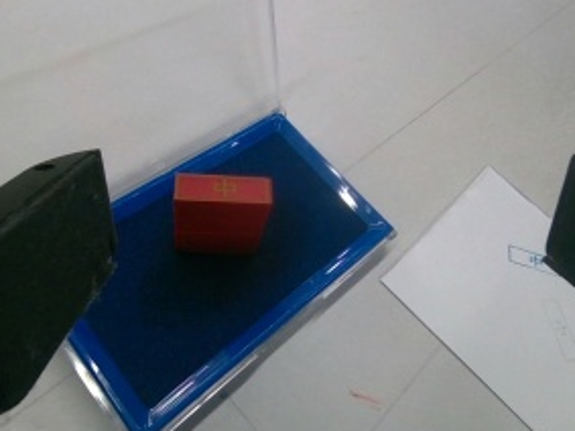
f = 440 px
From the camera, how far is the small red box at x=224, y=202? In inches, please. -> 5.8 inches
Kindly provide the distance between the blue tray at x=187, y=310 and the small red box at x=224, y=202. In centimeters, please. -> 4.9 centimeters
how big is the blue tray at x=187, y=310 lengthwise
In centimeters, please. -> 13.2 centimeters
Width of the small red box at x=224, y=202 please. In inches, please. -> 1.2 inches
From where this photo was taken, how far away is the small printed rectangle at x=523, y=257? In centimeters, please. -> 23.1 centimeters
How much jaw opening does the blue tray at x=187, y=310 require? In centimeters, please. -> 8.1 centimeters
